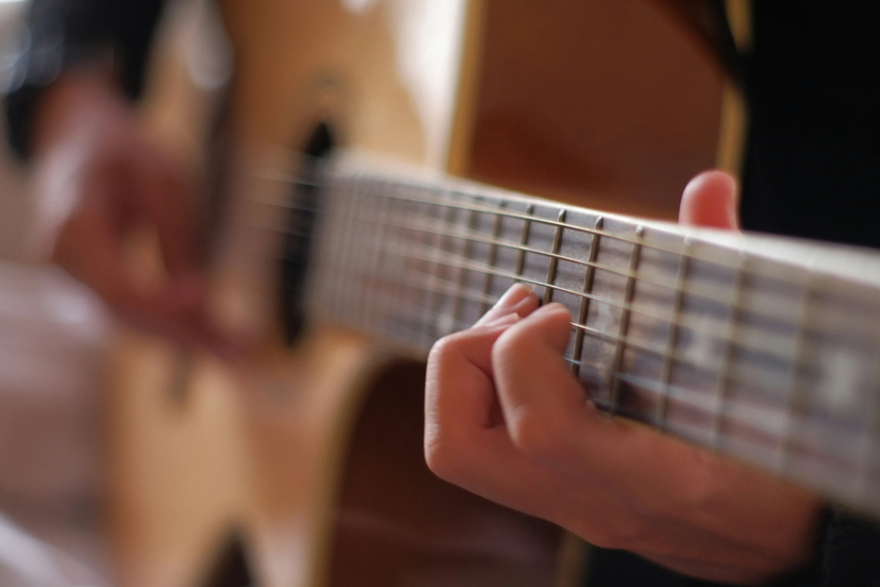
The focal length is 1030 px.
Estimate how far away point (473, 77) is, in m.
0.36
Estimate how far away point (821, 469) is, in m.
0.21
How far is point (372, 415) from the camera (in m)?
0.41
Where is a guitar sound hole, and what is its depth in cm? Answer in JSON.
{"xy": [302, 232], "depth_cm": 45.4}
